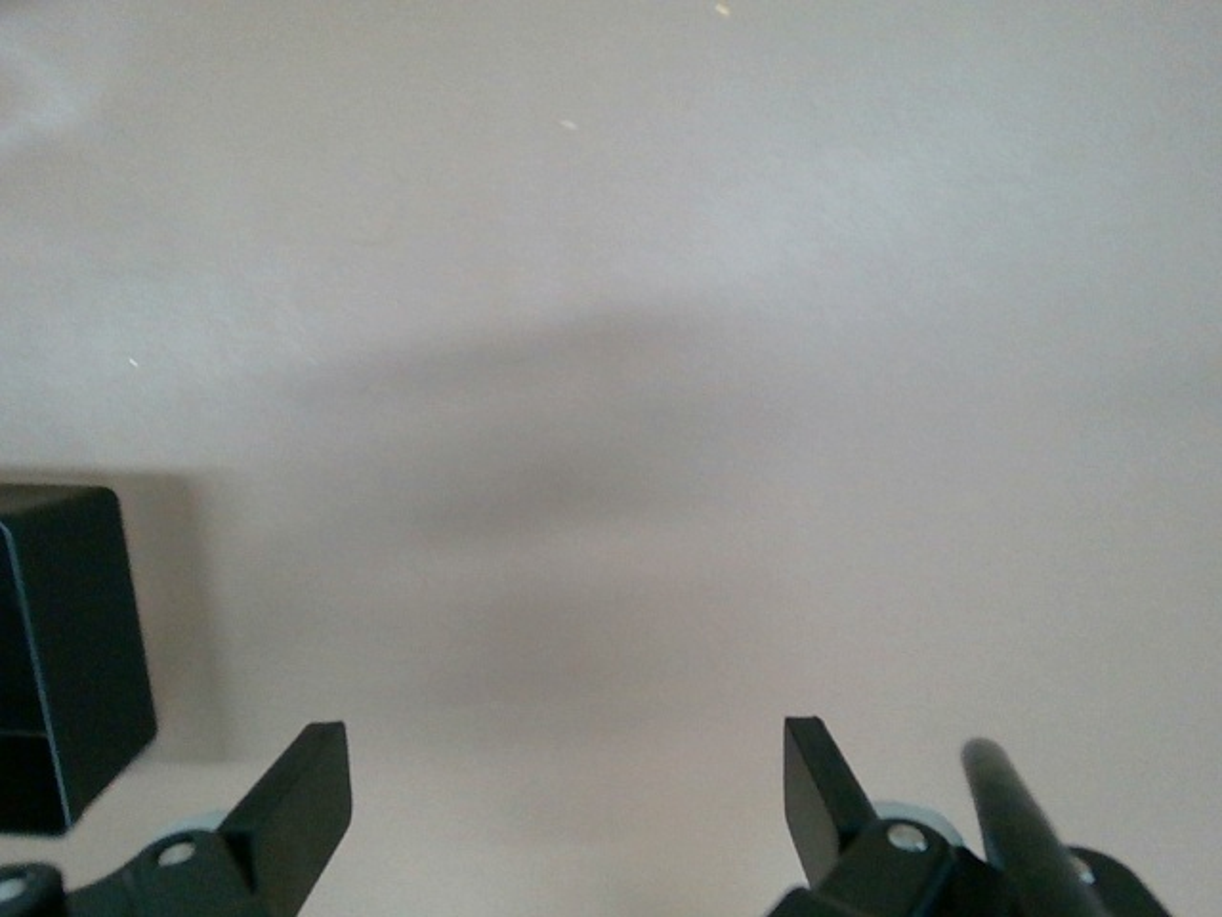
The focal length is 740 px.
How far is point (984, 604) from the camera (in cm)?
52.4
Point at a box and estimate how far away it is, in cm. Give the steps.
Pixel: (67, 650)
Opposite edges: (79, 486), (79, 818)
Span in pixels = 818 - 486 = 332 px
Actual span: about 23.7 cm
Depth = focal length * actual span / span in pixels = 740 * 23.7 / 332 = 52.8 cm
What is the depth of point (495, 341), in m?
0.521
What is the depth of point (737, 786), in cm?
58.0
